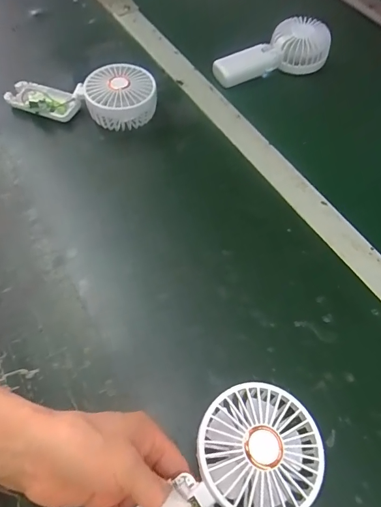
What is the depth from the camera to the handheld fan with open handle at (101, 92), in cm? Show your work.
Edge pixels: (3, 97), (156, 97)
True span parallel to the image plane: about 19.2 cm
Apparent span = 156 - 3 = 153 px
Focal length: about 370 px
Depth = focal length * true span / apparent span = 370 * 19.2 / 153 = 46.4 cm
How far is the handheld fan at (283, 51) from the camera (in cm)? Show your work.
Edge pixels: (212, 65), (331, 43)
True span parallel to the image plane: about 17.2 cm
Apparent span = sqrt((331 - 212)^2 + (65 - 43)^2) = 121 px
Depth = focal length * true span / apparent span = 370 * 17.2 / 121 = 52.6 cm
